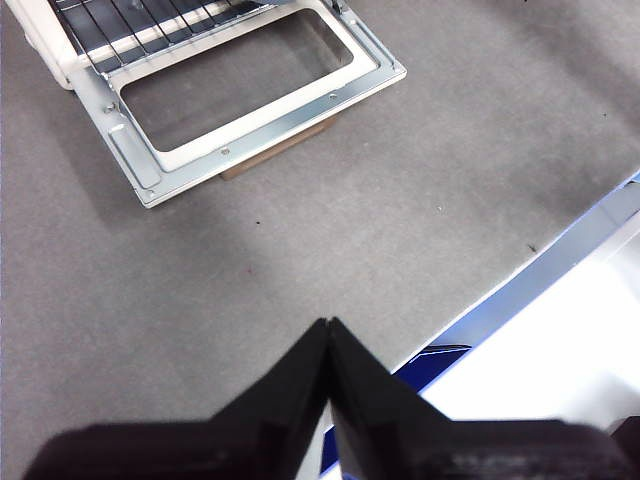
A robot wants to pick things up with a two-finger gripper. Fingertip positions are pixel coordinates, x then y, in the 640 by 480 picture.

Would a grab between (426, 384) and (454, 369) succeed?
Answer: No

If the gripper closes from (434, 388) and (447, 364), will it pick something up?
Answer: No

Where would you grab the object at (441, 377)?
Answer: [[432, 363], [449, 389]]

